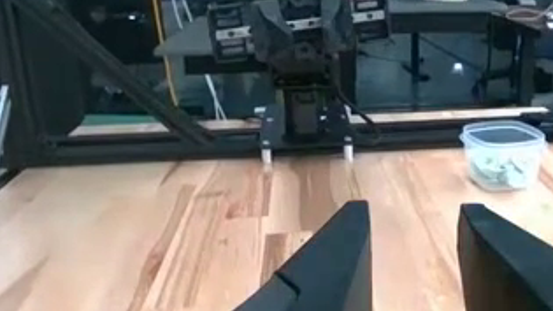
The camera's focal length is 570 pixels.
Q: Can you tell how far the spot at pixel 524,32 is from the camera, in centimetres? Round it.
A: 280 centimetres.
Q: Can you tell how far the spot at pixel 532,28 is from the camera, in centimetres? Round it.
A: 269 centimetres.
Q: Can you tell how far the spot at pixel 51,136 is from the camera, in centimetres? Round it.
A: 87 centimetres.
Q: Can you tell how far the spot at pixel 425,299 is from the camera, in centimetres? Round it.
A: 46 centimetres.
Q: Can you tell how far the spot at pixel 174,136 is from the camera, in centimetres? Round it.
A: 85 centimetres.
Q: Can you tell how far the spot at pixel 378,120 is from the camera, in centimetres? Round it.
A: 89 centimetres.
